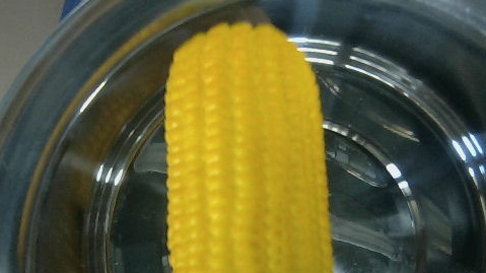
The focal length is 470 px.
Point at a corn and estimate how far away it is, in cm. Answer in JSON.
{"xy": [249, 240], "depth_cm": 13.6}
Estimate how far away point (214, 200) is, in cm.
14.0
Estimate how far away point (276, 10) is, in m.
0.180
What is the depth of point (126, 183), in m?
0.232
